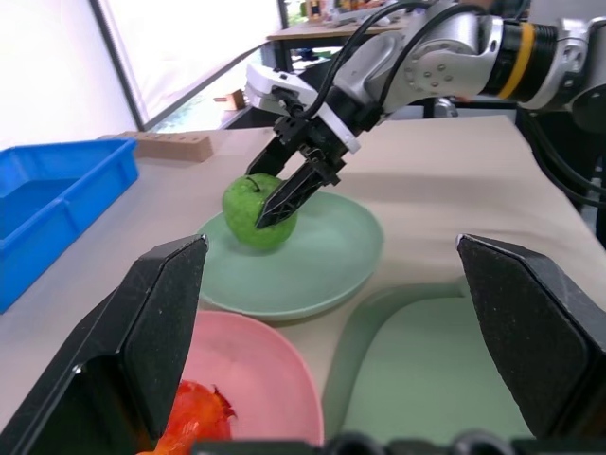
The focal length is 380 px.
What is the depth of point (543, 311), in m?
0.069
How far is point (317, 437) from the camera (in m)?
0.208
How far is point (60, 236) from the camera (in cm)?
44.2
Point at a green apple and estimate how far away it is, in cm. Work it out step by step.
Location: (244, 196)
Endpoints: (242, 176), (274, 247)
Size in the image = sqrt((274 - 242)**2 + (247 - 176)**2) = 78 px
Actual size ~ 7.4 cm
Distance from the camera = focal length * actual size / size in the image = 380 * 7.4 / 78 = 36.1 cm
